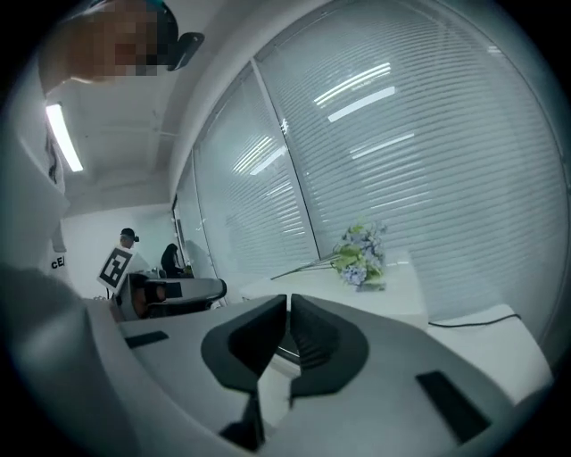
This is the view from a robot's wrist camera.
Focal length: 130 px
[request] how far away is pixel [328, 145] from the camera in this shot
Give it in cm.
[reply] 41.5 cm.
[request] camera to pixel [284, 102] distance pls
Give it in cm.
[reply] 48.2 cm.
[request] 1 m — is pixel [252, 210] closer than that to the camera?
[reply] Yes.
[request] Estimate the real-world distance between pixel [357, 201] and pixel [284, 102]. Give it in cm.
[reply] 55.0 cm.
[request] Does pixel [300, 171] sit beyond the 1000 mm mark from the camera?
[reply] No.
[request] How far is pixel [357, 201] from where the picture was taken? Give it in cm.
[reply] 39.5 cm.
